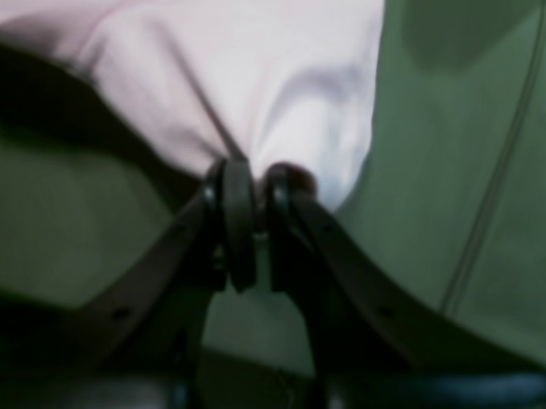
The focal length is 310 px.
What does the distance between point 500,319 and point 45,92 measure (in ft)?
1.151

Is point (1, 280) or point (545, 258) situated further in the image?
point (545, 258)

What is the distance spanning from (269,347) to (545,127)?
27.8cm

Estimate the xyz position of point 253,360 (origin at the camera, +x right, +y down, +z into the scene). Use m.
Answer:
(-0.013, 0.104, 0.206)

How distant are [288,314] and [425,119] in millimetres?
175

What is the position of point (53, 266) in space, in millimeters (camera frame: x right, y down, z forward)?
(-133, 37, 182)

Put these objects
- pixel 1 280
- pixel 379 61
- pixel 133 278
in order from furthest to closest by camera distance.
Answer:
pixel 379 61, pixel 1 280, pixel 133 278

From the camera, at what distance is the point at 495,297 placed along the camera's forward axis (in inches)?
9.51

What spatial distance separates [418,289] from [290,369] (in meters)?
0.107

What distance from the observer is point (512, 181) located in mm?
251

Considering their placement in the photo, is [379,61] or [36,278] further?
[379,61]

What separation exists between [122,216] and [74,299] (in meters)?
0.057

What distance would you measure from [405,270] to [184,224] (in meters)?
0.192

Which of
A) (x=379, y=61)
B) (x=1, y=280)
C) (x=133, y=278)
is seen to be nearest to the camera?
(x=133, y=278)

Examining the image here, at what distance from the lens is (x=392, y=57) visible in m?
0.238

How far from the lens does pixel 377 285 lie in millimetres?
65

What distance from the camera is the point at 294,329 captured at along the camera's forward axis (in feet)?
0.690

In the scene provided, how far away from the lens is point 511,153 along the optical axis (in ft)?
0.827

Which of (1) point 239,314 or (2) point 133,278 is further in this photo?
(1) point 239,314

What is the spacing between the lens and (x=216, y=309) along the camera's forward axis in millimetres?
201

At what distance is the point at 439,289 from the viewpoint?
234 mm

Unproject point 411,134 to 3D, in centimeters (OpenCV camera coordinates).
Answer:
(10.2, -5.2, 23.7)

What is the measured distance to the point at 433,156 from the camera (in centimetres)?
23.9
